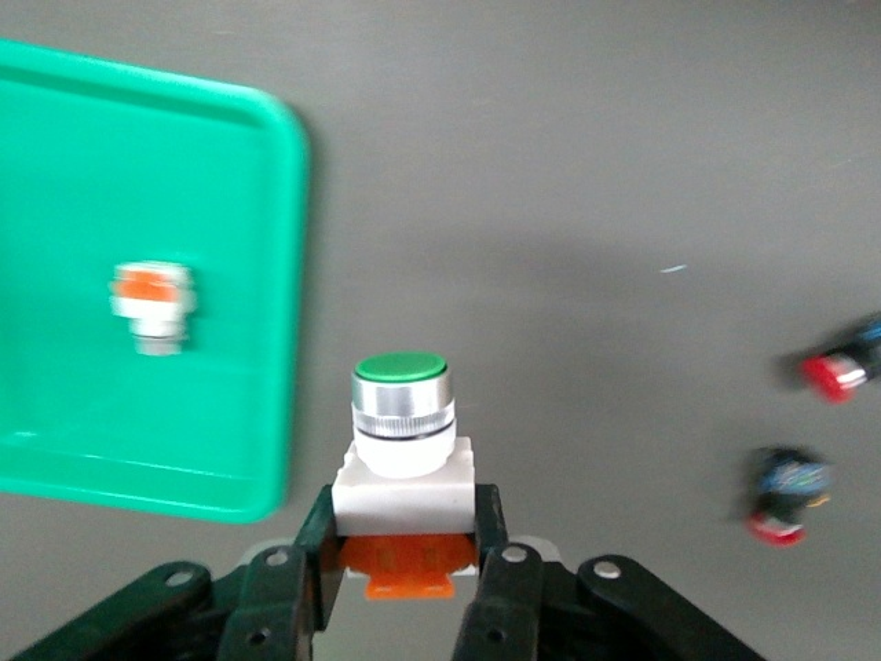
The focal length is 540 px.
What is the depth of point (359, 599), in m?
0.51
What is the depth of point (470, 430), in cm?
43.5
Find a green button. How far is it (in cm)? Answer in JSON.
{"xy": [405, 365], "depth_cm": 14.9}
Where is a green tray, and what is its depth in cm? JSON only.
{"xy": [130, 164], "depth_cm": 35.6}
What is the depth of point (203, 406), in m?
0.43
